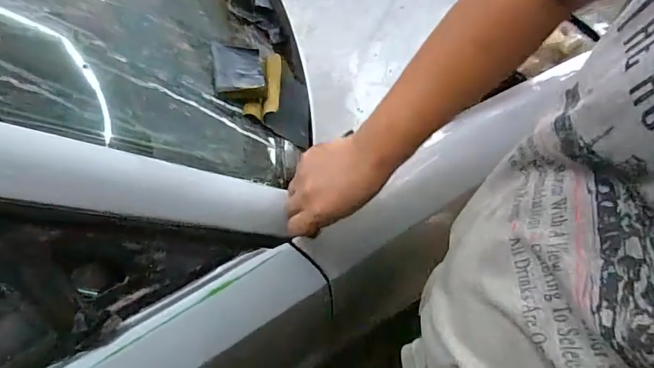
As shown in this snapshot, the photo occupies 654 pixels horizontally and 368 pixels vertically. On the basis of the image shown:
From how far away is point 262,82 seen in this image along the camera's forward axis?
607 millimetres

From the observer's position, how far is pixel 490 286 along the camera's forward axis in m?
0.318

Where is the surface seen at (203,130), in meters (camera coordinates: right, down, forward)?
(-0.147, -0.064, 0.515)

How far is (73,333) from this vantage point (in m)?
0.415

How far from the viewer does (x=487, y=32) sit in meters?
0.423

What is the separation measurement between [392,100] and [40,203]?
0.337 m

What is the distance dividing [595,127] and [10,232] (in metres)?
0.430

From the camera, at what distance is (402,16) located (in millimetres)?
619

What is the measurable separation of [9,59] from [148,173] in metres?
0.157

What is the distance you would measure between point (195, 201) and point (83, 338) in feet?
0.551

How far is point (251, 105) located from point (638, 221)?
1.483 ft

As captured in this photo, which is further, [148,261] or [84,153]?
[148,261]

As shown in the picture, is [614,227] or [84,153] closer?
[614,227]

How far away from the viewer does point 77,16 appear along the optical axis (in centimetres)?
46.6

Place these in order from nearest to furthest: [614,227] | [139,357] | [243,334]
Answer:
[614,227] → [139,357] → [243,334]

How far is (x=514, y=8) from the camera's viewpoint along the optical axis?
403 mm

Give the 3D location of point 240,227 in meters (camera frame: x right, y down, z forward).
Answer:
(-0.099, 0.048, 0.493)

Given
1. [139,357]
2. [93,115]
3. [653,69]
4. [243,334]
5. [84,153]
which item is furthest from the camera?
[243,334]

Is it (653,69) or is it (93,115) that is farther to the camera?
(93,115)

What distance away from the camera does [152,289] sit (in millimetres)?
458

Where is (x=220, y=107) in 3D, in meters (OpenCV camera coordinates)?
(-0.137, -0.098, 0.554)

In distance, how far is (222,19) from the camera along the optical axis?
72.4 centimetres

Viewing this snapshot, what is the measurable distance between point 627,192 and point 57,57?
479mm
